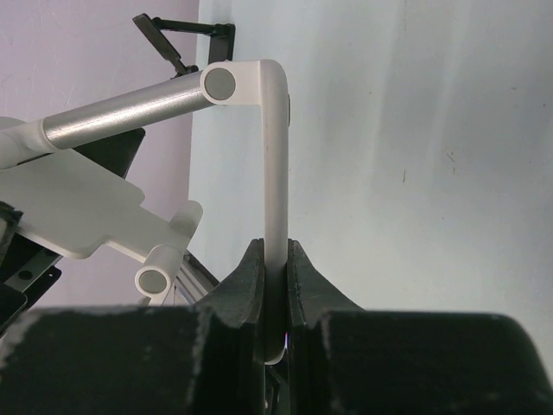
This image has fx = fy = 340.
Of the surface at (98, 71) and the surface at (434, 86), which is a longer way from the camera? The surface at (98, 71)
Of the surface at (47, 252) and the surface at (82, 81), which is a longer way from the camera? The surface at (82, 81)
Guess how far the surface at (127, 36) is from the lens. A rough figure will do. 59 cm
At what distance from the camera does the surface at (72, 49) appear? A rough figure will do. 55 cm
